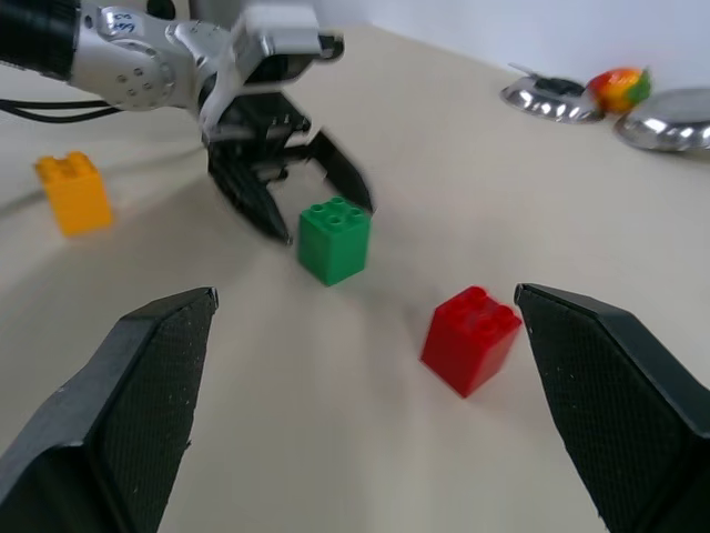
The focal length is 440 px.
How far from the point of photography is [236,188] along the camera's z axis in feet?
0.925

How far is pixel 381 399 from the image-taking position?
0.689 ft

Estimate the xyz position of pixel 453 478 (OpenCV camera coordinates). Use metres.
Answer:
(0.044, 0.089, 0.180)

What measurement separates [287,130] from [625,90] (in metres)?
0.498

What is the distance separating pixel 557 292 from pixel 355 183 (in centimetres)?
21.8

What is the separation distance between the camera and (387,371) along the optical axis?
22.3 cm

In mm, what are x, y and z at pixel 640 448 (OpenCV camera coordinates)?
(42, 27, 63)

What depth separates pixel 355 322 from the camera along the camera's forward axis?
24.8cm

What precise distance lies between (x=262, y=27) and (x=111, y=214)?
0.182 m

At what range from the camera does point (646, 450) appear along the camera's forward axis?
0.062 metres

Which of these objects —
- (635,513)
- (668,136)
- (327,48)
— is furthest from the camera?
(668,136)

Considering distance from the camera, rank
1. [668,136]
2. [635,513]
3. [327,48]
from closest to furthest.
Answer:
[635,513] → [327,48] → [668,136]

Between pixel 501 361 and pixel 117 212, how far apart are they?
281mm

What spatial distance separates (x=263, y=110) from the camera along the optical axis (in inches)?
10.99

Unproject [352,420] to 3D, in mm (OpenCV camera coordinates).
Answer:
(2, 71, 200)

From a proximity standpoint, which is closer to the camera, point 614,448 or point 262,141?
point 614,448

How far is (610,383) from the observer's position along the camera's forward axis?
69 millimetres

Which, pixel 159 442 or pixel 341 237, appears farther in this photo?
pixel 341 237

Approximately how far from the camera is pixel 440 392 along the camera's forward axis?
21.5cm

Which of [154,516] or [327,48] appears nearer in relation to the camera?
[154,516]

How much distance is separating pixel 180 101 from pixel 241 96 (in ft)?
0.225

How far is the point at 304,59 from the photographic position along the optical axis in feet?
0.788

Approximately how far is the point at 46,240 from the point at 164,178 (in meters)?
0.100
